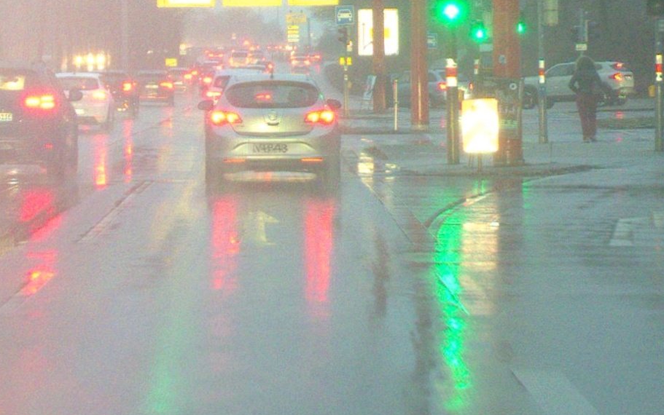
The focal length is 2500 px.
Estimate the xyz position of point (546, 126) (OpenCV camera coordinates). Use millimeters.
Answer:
(3105, -1174, 36230)

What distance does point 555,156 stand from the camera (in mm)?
36202

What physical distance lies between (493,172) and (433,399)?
3.36 m

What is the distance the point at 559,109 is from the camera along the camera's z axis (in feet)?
125

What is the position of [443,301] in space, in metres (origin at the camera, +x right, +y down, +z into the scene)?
(1.62, 1.34, 36.28)

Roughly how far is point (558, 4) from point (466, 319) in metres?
5.20

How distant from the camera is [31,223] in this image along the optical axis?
3353 centimetres

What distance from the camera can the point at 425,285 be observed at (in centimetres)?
3627

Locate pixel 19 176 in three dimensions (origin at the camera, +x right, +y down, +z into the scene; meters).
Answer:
(-4.20, -0.41, 33.47)

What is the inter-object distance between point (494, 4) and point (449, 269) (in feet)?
14.4

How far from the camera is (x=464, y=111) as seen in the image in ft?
119

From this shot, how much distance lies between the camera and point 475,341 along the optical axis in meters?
40.1

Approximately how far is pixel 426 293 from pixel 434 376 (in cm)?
120

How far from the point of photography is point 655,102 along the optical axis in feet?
124

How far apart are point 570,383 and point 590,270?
2387 mm

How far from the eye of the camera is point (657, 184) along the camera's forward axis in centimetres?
3785

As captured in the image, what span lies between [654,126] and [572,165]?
2264 millimetres

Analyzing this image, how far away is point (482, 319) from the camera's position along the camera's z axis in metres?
36.3
